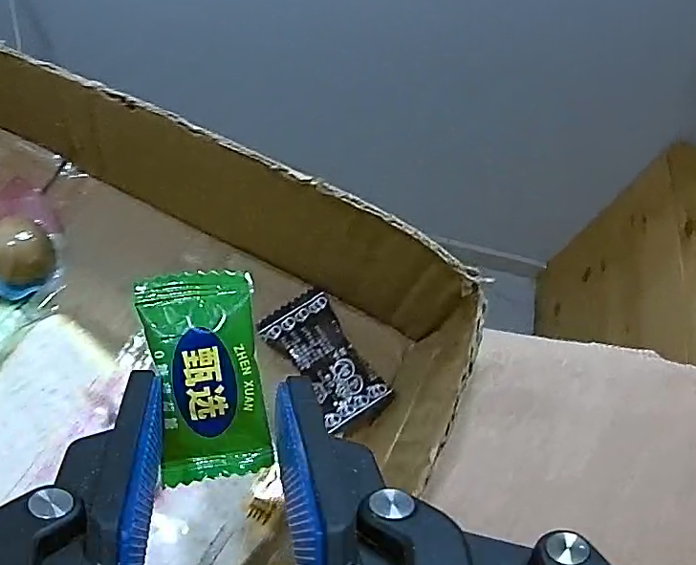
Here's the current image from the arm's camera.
**Any green candy packet in view? Reply YES or NO.**
YES.

**i need the depth for pixel <368, 77>
Report lengths in centimeters. Number only.**
65.9

**Checking: how far is pixel <168, 259> from my camera right now, in centimeters? Number only.**
22.4

